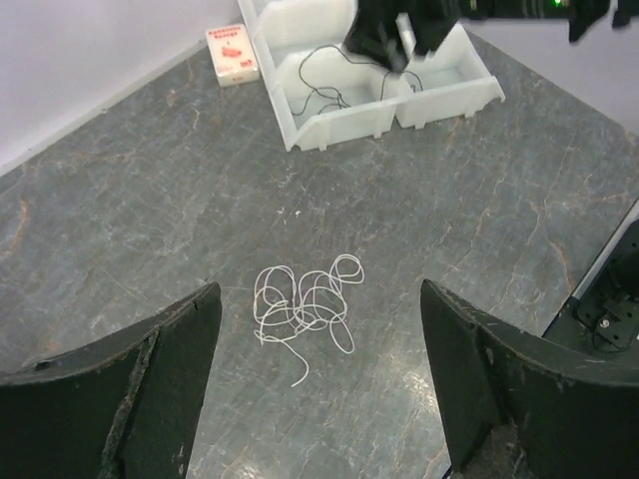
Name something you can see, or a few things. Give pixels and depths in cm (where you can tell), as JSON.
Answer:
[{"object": "white cable", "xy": [305, 304]}, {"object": "grey table", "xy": [151, 201], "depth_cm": 55.8}, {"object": "white bin", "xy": [338, 124], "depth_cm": 55.5}]

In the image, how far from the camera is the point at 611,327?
1.635 ft

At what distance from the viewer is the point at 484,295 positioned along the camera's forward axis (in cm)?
52.1

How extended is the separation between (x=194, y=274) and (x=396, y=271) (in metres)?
0.270

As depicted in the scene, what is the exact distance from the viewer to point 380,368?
47.8cm

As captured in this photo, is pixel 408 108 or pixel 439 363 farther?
pixel 408 108

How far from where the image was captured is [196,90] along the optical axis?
0.643m

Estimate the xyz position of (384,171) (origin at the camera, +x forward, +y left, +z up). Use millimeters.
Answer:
(593, -90, 105)

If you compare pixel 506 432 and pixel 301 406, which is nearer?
pixel 506 432

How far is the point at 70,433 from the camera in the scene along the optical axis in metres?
0.060

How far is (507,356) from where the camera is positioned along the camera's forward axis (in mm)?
80

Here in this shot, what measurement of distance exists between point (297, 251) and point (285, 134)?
17.7 cm

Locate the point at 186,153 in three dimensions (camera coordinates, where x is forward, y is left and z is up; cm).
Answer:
(59.3, 21.2, 13.3)

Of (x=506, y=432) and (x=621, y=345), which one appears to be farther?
(x=621, y=345)

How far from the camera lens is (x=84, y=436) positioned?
6.4 centimetres

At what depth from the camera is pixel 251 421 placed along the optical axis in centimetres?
44.9

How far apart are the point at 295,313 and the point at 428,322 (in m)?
0.367

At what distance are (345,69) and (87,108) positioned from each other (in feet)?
1.362
